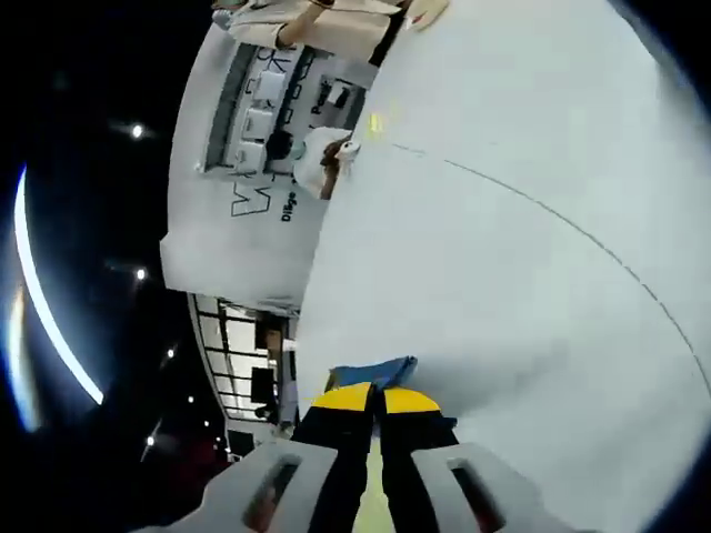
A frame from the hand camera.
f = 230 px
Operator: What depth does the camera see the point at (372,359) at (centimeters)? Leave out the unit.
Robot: 39.3
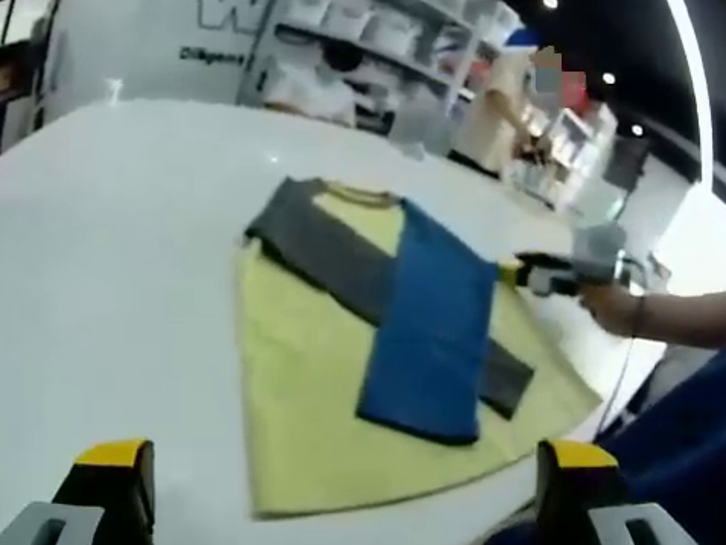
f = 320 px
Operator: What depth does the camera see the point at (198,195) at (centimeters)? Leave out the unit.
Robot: 34.6
